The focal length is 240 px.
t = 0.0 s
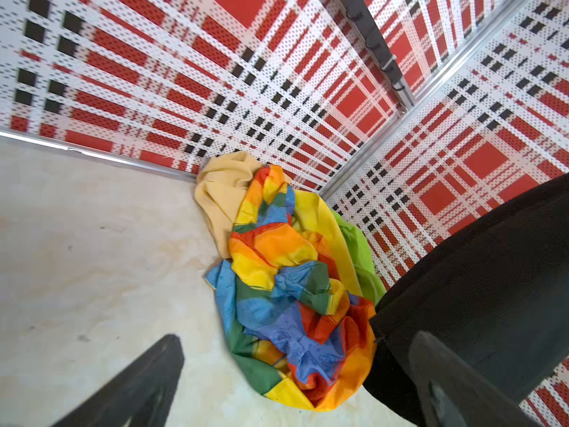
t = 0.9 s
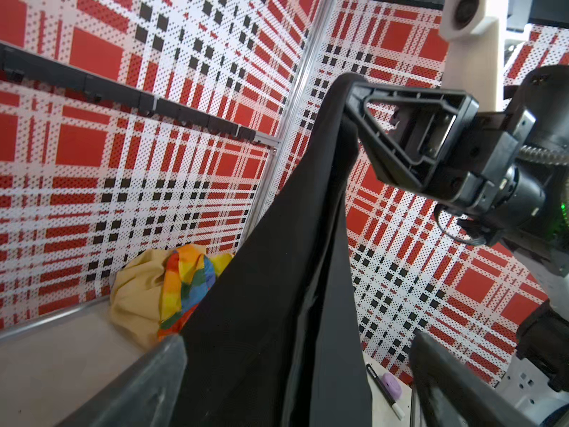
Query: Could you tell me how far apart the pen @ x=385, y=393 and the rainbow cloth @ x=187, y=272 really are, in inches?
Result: Roughly 24.3 inches in a straight line.
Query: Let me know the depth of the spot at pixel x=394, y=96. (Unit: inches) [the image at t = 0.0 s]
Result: Roughly 26.7 inches from the viewpoint.
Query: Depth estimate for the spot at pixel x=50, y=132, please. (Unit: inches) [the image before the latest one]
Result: 16.5 inches.
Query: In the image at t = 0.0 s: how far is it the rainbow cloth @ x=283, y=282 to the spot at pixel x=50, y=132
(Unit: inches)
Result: Looks like 18.1 inches.
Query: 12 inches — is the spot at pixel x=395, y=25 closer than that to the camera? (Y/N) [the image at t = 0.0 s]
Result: N
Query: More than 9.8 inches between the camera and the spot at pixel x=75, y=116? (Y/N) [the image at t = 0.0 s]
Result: Y
